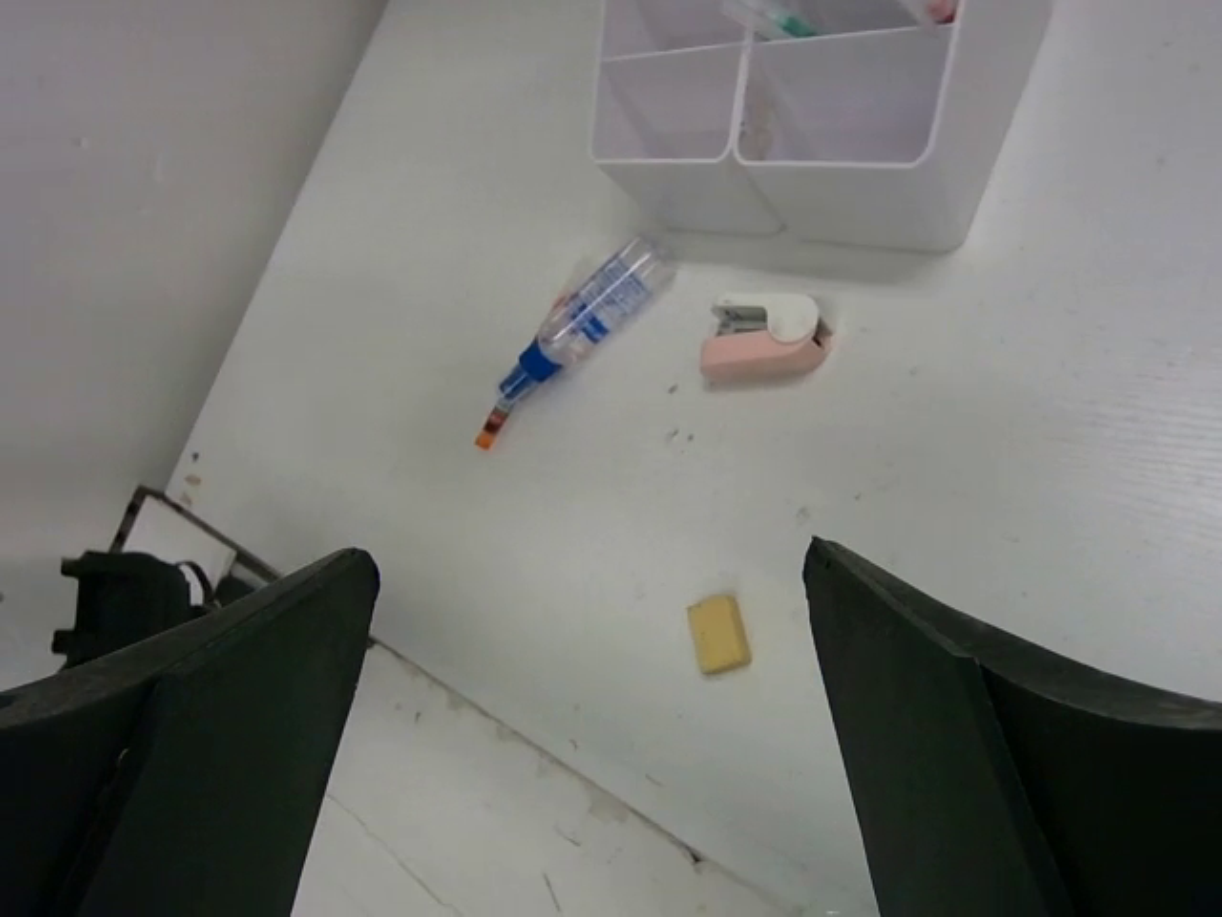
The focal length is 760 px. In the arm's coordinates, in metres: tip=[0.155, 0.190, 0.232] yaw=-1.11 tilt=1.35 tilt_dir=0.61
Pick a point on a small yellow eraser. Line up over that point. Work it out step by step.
Small yellow eraser: at (718, 635)
Spot straight below the gripper: (893, 686)
Offset right in the image ≈ -0.073 m
Offset up in the image ≈ 0.028 m
Image right, in the arm's axes = (cos(yaw), sin(yaw)) = (cos(-1.11), sin(-1.11)) = (0.445, -0.896)
Image up, in the arm's axes = (-sin(yaw), cos(yaw)) = (0.896, 0.445)
Move = offset right × image right + offset up × image up = -0.073 × (0.445, -0.896) + 0.028 × (0.896, 0.445) = (-0.007, 0.078) m
Goal = tip + move = (0.155, 0.190) + (-0.007, 0.078) = (0.148, 0.268) m
Length of the move = √((-0.007)² + 0.078²) = 0.078 m
Already lined up (within 0.02 m)? 0.078 ≥ 0.02, so no
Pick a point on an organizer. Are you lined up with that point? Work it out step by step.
Organizer: at (854, 134)
Spot straight below the gripper: (893, 686)
Offset right in the image ≈ 0.033 m (measured in the arm's xy plane; from this camera angle, the point appears left of the landing spot)
Offset up in the image ≈ 0.254 m
Image right, in the arm's axes = (cos(yaw), sin(yaw)) = (cos(-1.11), sin(-1.11)) = (0.445, -0.896)
Image up, in the arm's axes = (-sin(yaw), cos(yaw)) = (0.896, 0.445)
Move = offset right × image right + offset up × image up = 0.033 × (0.445, -0.896) + 0.254 × (0.896, 0.445) = (0.242, 0.083) m
Goal = tip + move = (0.155, 0.190) + (0.242, 0.083) = (0.397, 0.273) m
Length of the move = √(0.242² + 0.083²) = 0.256 m
Lined up (within 0.02 m)? 0.256 ≥ 0.02, so no
